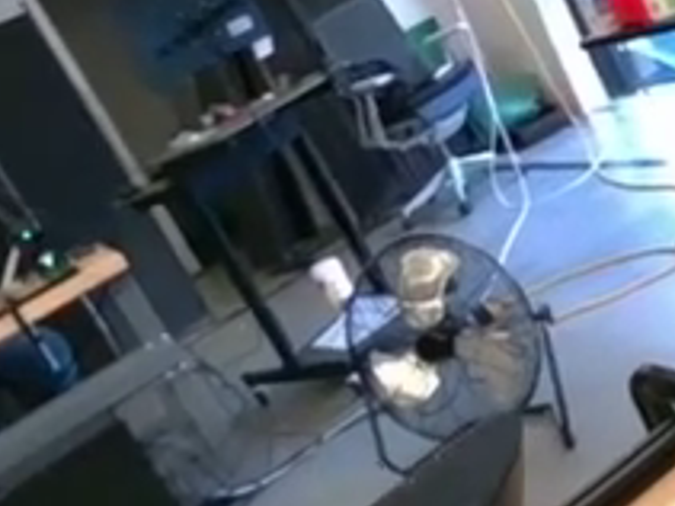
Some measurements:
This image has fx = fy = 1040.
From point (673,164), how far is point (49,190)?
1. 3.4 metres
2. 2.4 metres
2.
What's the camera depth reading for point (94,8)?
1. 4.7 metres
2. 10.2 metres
1.
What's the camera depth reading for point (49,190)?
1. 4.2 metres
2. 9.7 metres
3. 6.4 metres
1.
